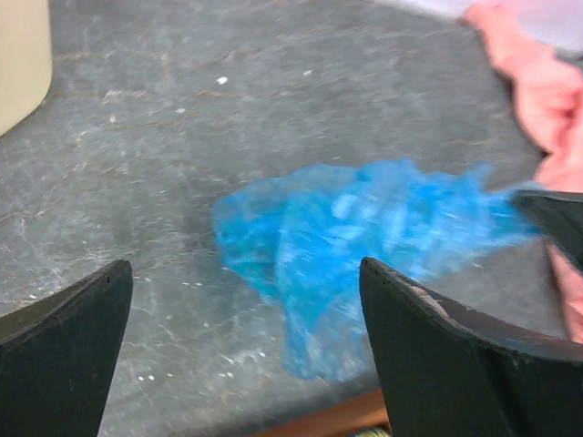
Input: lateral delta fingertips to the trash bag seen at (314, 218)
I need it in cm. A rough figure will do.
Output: That's 4 centimetres right.
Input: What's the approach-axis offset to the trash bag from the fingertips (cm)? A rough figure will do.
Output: The trash bag: 7 centimetres.
